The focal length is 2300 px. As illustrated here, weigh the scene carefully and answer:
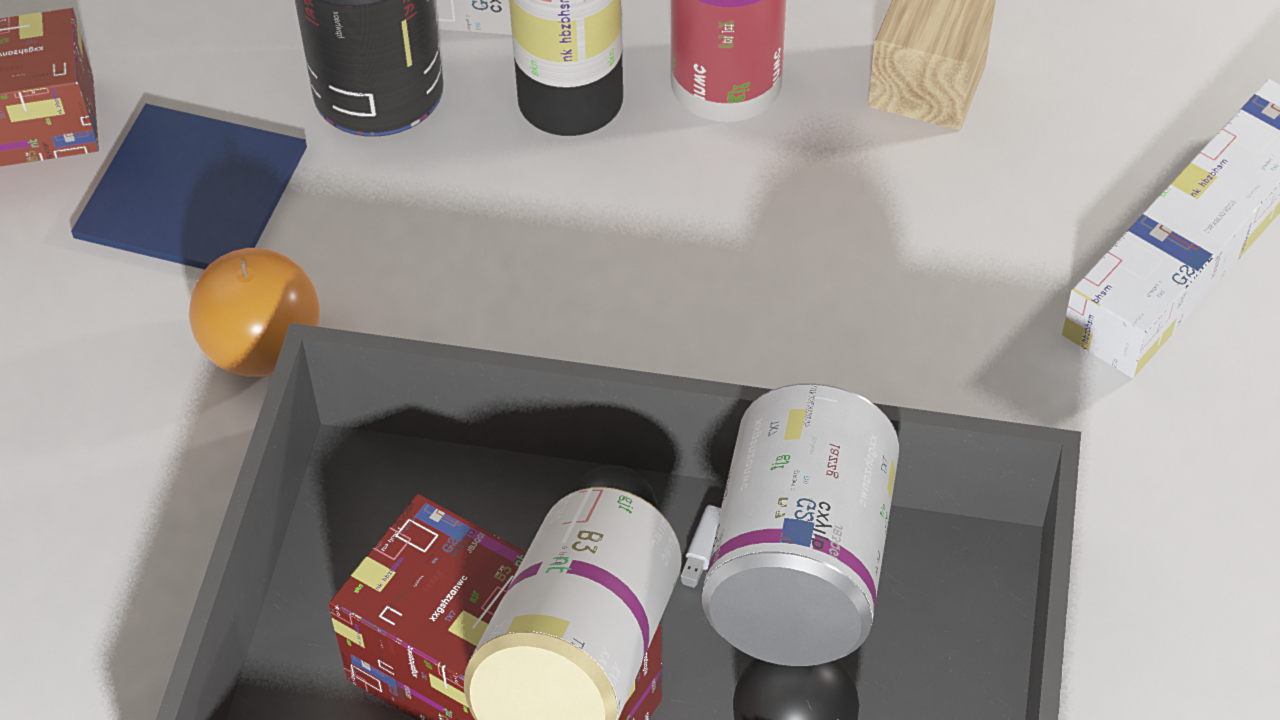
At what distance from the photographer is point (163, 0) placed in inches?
53.05

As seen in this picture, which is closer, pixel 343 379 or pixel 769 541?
pixel 769 541

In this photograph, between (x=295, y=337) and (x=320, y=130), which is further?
(x=320, y=130)

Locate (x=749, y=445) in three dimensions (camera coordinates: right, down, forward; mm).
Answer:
(49, 38, 1025)

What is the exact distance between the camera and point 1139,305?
1.154m

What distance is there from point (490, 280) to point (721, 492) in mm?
182

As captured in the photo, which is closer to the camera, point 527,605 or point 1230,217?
point 527,605

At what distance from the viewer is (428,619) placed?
1012 mm

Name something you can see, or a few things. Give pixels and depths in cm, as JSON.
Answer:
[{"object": "cube", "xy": [931, 58], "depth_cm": 124.2}, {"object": "can", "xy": [577, 612], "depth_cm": 94.9}]

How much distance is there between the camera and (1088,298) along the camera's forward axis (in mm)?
1158

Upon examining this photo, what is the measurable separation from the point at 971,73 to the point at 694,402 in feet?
0.937

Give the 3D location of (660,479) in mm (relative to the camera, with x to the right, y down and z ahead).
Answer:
(10, 59, 1140)

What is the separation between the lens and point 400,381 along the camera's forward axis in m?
1.119

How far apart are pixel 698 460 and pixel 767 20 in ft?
0.840

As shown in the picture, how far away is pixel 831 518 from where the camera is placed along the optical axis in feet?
3.218

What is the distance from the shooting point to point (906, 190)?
4.111 feet

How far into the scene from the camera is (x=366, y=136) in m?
1.282

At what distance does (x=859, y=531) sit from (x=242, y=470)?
28.8cm
